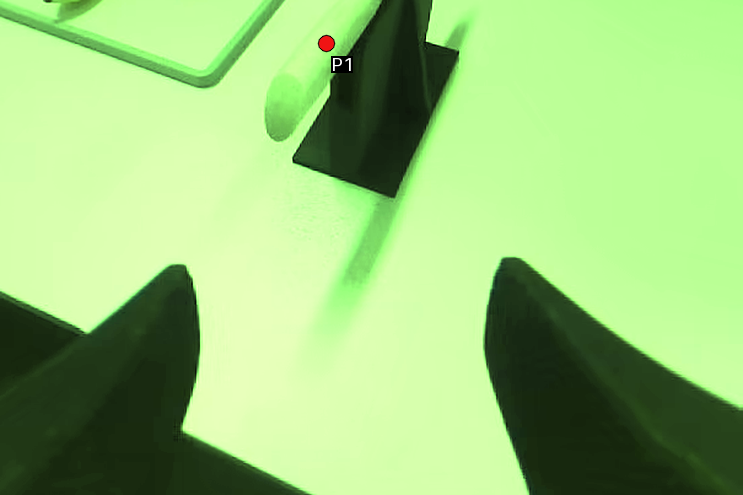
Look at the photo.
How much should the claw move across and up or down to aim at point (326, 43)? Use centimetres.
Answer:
Left 0.6 cm, up 1.6 cm.
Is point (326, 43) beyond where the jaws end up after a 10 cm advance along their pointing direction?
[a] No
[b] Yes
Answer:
b
